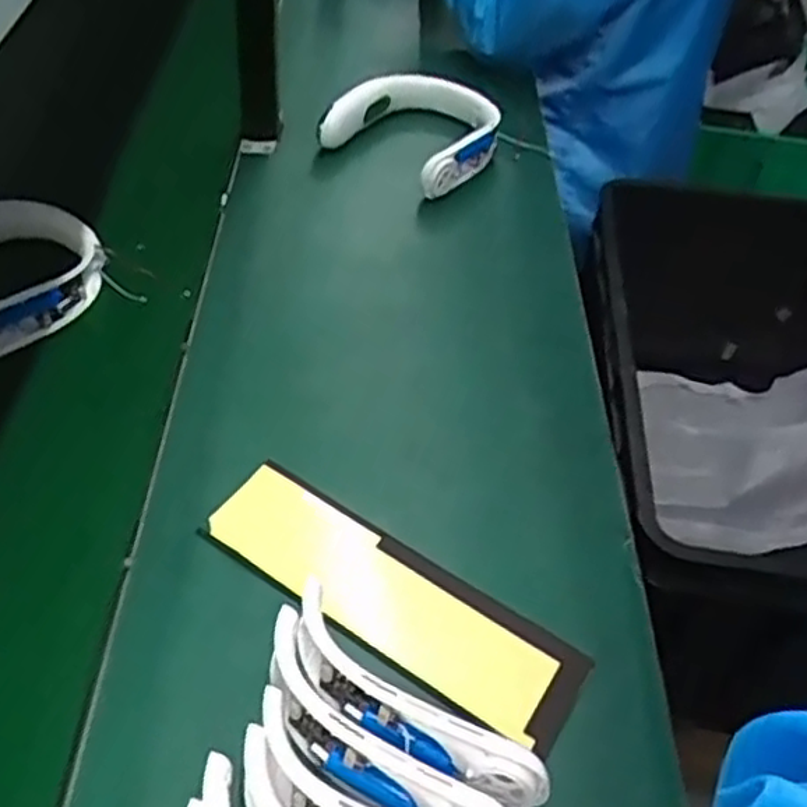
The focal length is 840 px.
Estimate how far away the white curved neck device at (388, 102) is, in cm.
105.0
